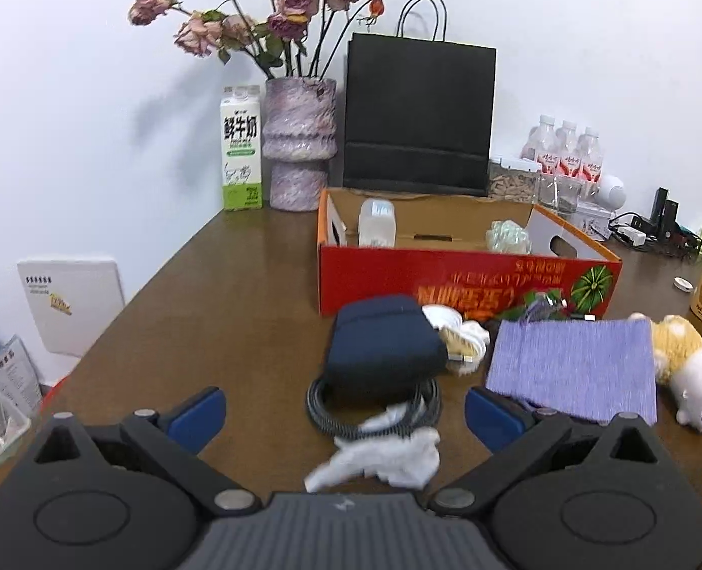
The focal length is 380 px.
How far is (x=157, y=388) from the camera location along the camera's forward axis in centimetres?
24.9

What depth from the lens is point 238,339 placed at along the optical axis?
1.029 feet

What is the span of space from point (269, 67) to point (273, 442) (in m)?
0.57

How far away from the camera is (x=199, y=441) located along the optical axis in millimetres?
112

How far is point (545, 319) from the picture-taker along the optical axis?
0.30m

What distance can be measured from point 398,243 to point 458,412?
318 mm

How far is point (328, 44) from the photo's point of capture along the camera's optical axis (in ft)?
2.03

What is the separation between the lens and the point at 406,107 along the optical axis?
58.3 cm

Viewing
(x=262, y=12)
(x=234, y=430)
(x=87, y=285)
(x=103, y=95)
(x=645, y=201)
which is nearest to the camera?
(x=234, y=430)

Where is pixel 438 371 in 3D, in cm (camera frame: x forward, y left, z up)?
(20.6, -5.0, -4.9)

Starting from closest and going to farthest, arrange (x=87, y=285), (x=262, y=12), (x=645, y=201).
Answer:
(x=262, y=12), (x=645, y=201), (x=87, y=285)

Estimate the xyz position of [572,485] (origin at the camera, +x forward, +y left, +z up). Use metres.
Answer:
(0.055, -0.042, -0.038)

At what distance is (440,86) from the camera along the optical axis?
56.5 centimetres

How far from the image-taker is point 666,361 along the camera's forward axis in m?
0.23

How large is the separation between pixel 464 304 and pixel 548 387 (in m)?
0.12

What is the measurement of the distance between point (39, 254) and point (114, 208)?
35.1cm

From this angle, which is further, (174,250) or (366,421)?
(174,250)

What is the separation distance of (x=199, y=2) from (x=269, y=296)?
66.7 cm

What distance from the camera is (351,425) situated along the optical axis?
0.23m

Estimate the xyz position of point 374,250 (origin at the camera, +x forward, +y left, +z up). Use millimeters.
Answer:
(314, -20, 29)

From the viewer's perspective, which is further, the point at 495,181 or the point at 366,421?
the point at 495,181

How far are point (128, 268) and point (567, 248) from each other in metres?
0.94

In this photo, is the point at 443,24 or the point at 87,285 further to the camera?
the point at 87,285
